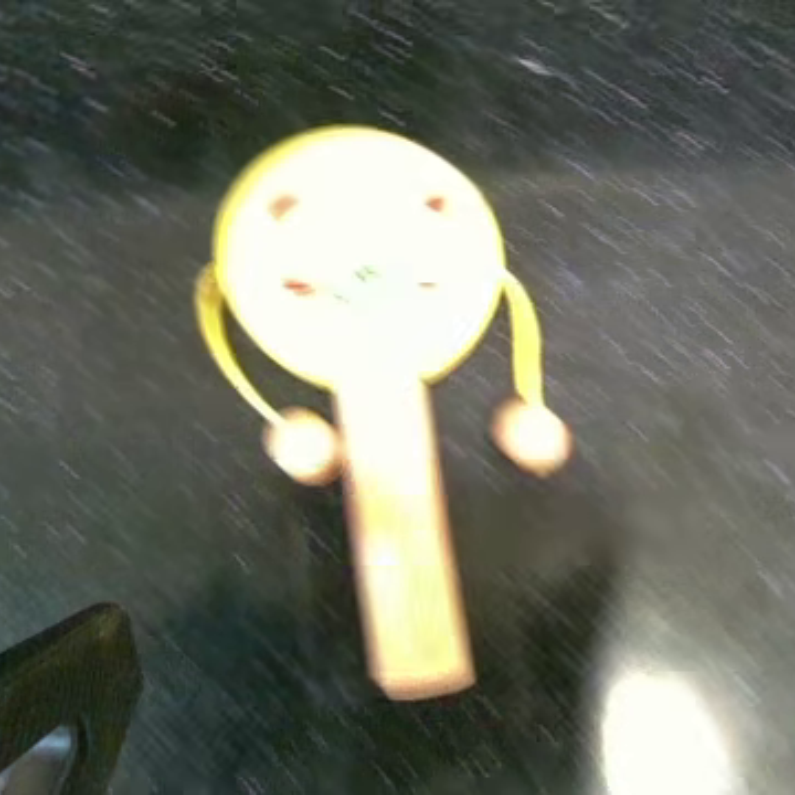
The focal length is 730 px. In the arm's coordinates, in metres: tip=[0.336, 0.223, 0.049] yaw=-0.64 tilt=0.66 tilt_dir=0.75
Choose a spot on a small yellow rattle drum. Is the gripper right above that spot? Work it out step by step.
Small yellow rattle drum: at (358, 277)
Going straight down, the gripper lands at: (463, 605)
Error right in the picture ≈ -0.020 m
Error up in the picture ≈ 0.056 m
Picture right, in the arm's axes = (cos(yaw), sin(yaw)) = (cos(-0.64), sin(-0.64)) = (0.802, -0.597)
Picture up, in the arm's axes = (-sin(yaw), cos(yaw)) = (0.597, 0.802)
Move = error right × picture right + error up × picture up = -0.020 × (0.802, -0.597) + 0.056 × (0.597, 0.802) = (0.017, 0.057) m
Goal = tip + move = (0.336, 0.223) + (0.017, 0.057) = (0.353, 0.280) m
Distance to move = √(0.017² + 0.057²) = 0.059 m
Lined up (within 0.02 m)? 0.059 ≥ 0.02, so no
